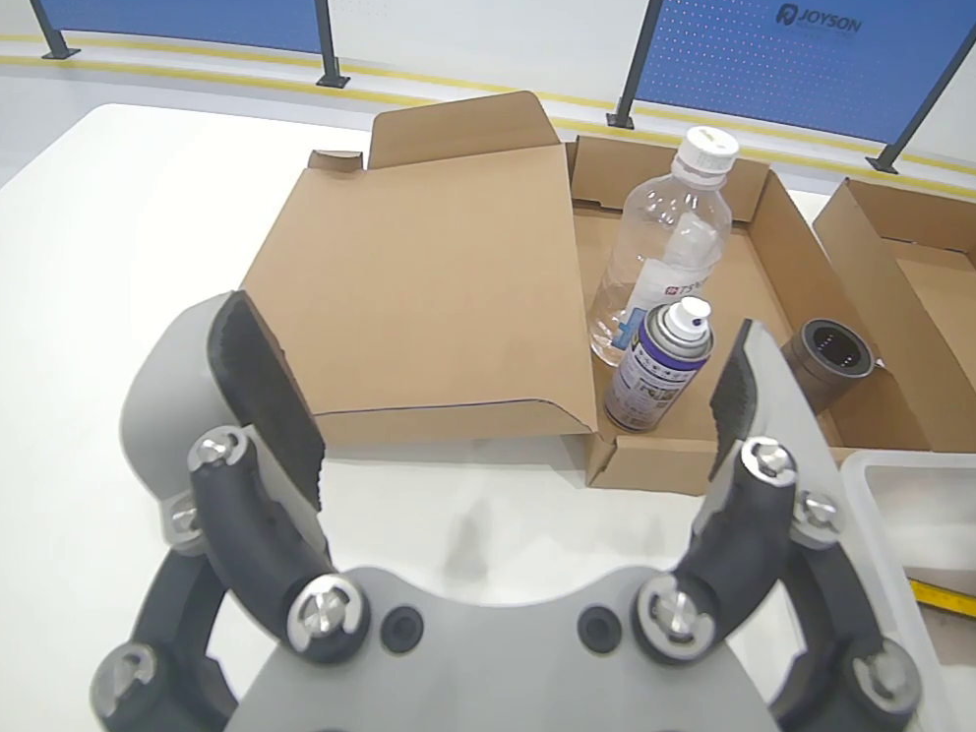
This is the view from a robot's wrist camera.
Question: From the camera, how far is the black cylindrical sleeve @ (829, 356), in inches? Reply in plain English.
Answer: From where the picture was taken, the black cylindrical sleeve @ (829, 356) is about 12.7 inches away.

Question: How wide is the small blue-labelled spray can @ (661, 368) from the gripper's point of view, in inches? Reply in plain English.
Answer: Edge to edge, the small blue-labelled spray can @ (661, 368) spans 1.6 inches.

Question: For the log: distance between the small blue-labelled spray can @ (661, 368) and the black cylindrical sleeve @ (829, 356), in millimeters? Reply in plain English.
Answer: The straight-line distance between the small blue-labelled spray can @ (661, 368) and the black cylindrical sleeve @ (829, 356) is 145 millimeters.

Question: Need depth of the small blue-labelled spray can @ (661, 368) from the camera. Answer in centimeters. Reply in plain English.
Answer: The small blue-labelled spray can @ (661, 368) appears at a camera distance of 27.5 centimeters.

